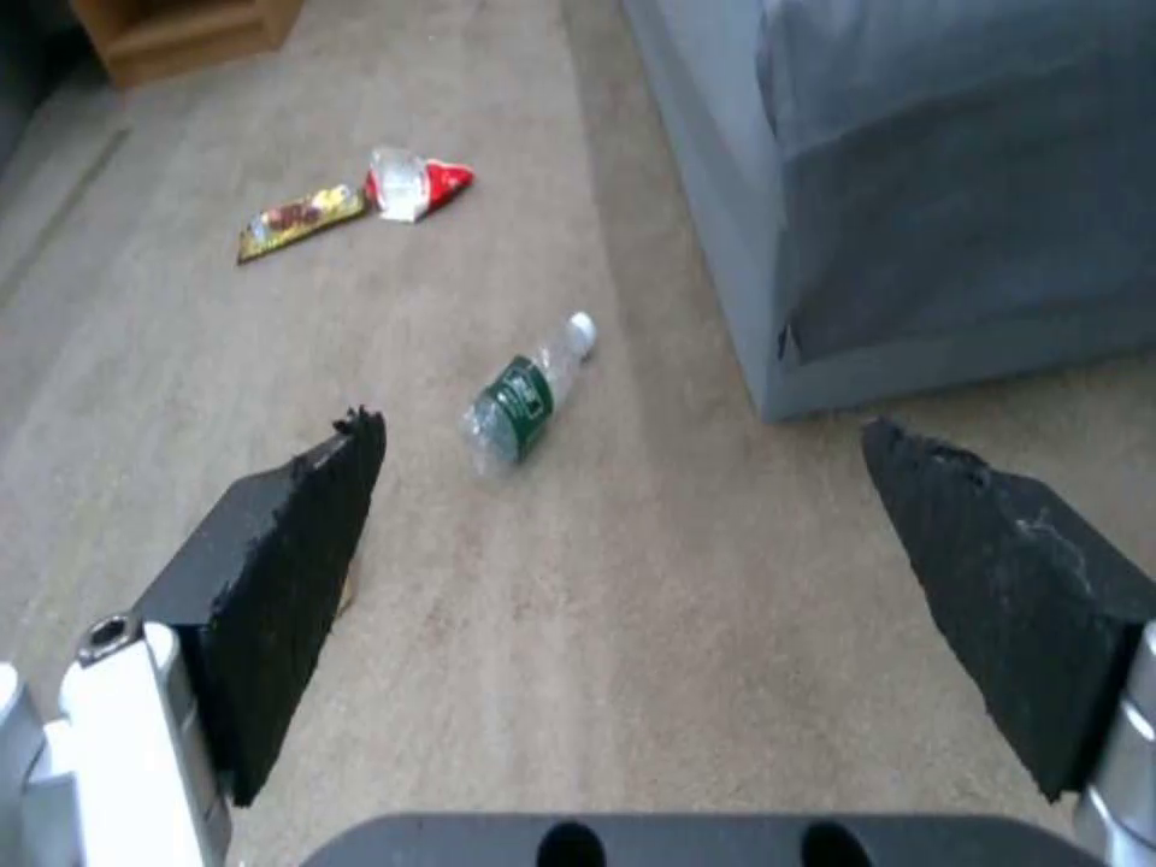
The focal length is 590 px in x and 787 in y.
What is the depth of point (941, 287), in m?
0.407
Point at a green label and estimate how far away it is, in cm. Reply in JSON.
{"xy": [524, 395], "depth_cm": 56.7}
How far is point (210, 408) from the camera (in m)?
0.715
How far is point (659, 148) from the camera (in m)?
0.882
